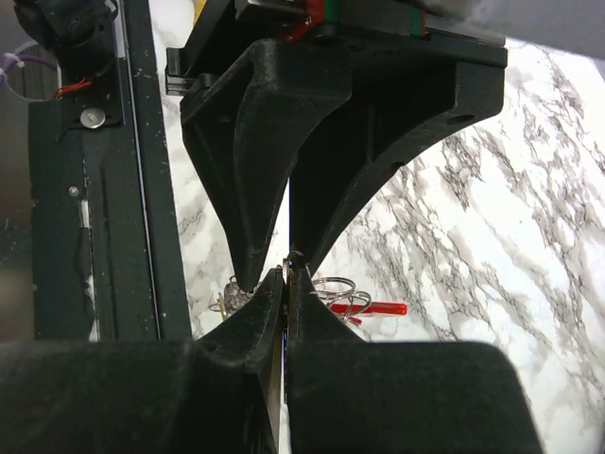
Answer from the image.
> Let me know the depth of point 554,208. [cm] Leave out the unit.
52.3
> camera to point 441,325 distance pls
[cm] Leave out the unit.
45.2
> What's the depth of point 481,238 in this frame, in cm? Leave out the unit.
49.6
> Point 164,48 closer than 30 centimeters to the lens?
No
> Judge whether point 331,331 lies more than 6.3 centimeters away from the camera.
Yes
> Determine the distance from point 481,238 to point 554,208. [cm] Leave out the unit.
12.9
